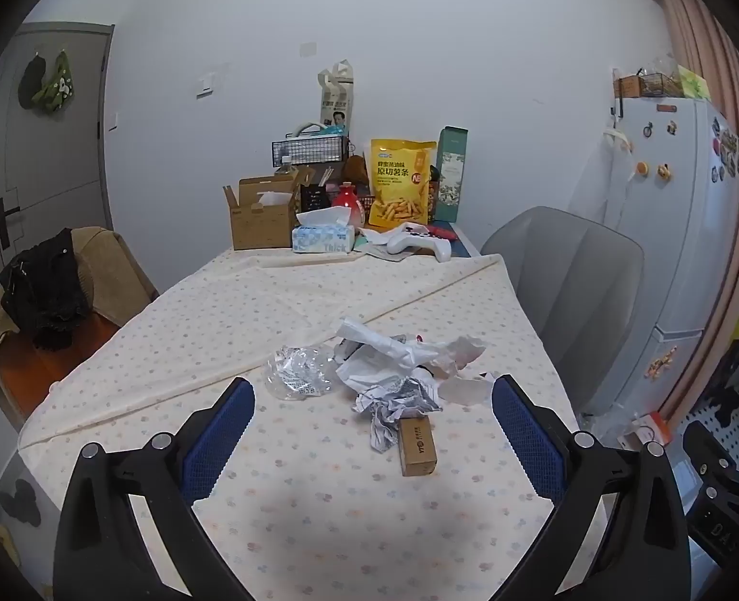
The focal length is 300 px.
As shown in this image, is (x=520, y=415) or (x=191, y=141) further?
(x=191, y=141)

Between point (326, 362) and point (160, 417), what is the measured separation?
0.212m

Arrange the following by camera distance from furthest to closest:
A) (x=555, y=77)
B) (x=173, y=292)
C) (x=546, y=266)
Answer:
(x=555, y=77) > (x=546, y=266) > (x=173, y=292)

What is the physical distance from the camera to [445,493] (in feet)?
0.684

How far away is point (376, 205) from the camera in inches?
35.64

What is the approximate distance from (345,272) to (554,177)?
995 mm

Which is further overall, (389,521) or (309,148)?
(309,148)

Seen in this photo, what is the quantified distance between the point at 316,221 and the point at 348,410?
0.496 meters

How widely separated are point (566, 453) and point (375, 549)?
187 millimetres

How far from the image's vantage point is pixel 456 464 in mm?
235

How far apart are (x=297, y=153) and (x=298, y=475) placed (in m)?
0.962

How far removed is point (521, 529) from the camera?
0.166 meters

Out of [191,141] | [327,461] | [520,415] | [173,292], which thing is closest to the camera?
[520,415]

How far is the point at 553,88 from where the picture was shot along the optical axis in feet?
2.556

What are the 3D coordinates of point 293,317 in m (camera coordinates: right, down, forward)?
(-0.116, 0.027, 0.442)

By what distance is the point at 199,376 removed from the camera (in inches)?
11.99

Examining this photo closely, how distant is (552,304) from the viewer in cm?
65.5

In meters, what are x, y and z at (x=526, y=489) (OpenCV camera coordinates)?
(0.142, 0.173, 0.200)

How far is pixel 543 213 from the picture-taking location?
2.287ft

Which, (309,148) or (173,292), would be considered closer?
(173,292)

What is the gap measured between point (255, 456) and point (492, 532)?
0.220 meters

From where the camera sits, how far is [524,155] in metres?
0.943

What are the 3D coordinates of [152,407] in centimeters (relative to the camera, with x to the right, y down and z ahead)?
(-25.3, 12.6, 26.0)
